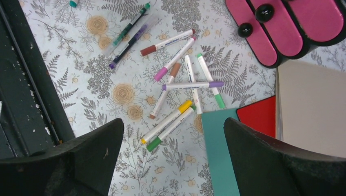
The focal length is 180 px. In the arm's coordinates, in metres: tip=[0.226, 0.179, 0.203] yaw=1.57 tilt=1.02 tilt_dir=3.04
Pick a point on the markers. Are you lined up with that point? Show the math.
Markers: at (180, 87)
Where the gripper would land if lowered straight down: (158, 123)
Offset right in the image: about 0.039 m
Offset up in the image: about 0.067 m
Image right, in the arm's axes = (cos(yaw), sin(yaw)) = (cos(1.57), sin(1.57)) = (0.001, 1.000)
Image up, in the arm's axes = (-sin(yaw), cos(yaw)) = (-1.000, 0.001)
Move = offset right * image right + offset up * image up = 0.039 * (0.001, 1.000) + 0.067 * (-1.000, 0.001) = (-0.067, 0.039) m
Target = tip + move = (0.226, 0.179) + (-0.067, 0.039) = (0.159, 0.218) m
Length of the move = sqrt((-0.067)^2 + 0.039^2) = 0.078 m
Lined up (within 0.02 m)? 0.078 >= 0.02, so no
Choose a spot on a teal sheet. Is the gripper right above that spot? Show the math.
Teal sheet: at (218, 155)
Where the gripper would land if lowered straight down: (158, 123)
Offset right in the image: about 0.120 m
Offset up in the image: about -0.065 m
Image right, in the arm's axes = (cos(yaw), sin(yaw)) = (cos(1.57), sin(1.57)) = (0.001, 1.000)
Image up, in the arm's axes = (-sin(yaw), cos(yaw)) = (-1.000, 0.001)
Move = offset right * image right + offset up * image up = 0.120 * (0.001, 1.000) + (-0.065) * (-1.000, 0.001) = (0.065, 0.120) m
Target = tip + move = (0.226, 0.179) + (0.065, 0.120) = (0.291, 0.299) m
Length of the move = sqrt(0.065^2 + 0.120^2) = 0.136 m
Lined up (within 0.02 m)? 0.136 >= 0.02, so no
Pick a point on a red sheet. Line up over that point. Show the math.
Red sheet: at (257, 116)
Where the gripper would land if lowered straight down: (158, 123)
Offset right in the image: about 0.208 m
Offset up in the image: about 0.013 m
Image right, in the arm's axes = (cos(yaw), sin(yaw)) = (cos(1.57), sin(1.57)) = (0.001, 1.000)
Image up, in the arm's axes = (-sin(yaw), cos(yaw)) = (-1.000, 0.001)
Move = offset right * image right + offset up * image up = 0.208 * (0.001, 1.000) + 0.013 * (-1.000, 0.001) = (-0.013, 0.208) m
Target = tip + move = (0.226, 0.179) + (-0.013, 0.208) = (0.213, 0.387) m
Length of the move = sqrt((-0.013)^2 + 0.208^2) = 0.208 m
Already lined up (within 0.02 m)? 0.208 >= 0.02, so no
